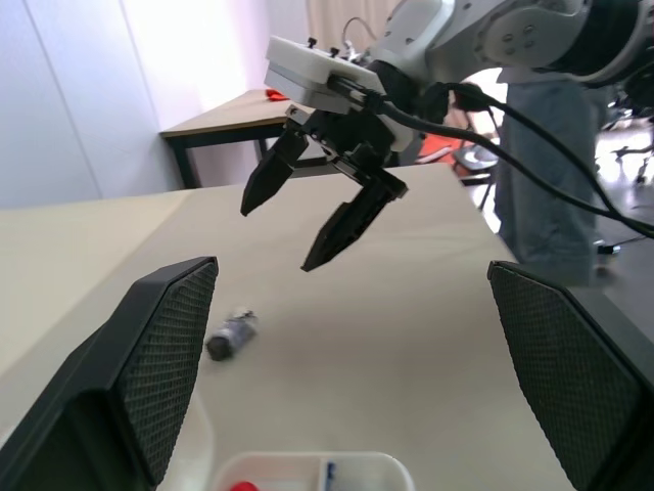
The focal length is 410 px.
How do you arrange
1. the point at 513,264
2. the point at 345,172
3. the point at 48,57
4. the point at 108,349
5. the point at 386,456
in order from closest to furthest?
the point at 108,349, the point at 513,264, the point at 386,456, the point at 345,172, the point at 48,57

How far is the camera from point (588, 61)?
9.84 inches

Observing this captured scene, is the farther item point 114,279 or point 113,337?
point 114,279

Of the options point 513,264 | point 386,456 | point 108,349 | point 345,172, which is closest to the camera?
point 108,349

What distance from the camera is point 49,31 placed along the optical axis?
2.747ft

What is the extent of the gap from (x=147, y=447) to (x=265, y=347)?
8.98 inches

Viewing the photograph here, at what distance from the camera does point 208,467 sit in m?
0.200

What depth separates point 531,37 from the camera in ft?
0.768

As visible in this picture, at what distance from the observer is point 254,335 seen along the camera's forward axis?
0.303 m

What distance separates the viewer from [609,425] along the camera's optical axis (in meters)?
0.062

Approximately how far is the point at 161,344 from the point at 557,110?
100.6 cm

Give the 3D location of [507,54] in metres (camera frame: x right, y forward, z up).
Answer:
(0.114, 0.245, 0.122)

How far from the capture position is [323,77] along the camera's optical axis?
7.95 inches

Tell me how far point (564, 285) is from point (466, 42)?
218 mm

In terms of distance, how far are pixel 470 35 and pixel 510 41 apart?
0.080 ft

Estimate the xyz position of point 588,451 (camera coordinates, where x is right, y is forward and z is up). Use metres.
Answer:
(0.044, 0.066, -0.034)

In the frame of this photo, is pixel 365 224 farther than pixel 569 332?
Yes

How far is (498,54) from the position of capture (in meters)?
0.246

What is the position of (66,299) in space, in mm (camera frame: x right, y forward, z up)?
(-258, 397, -49)

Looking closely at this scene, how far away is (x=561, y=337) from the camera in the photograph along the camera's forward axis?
0.241 feet

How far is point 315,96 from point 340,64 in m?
0.020

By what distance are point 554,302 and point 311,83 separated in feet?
0.548

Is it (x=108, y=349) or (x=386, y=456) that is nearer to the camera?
(x=108, y=349)
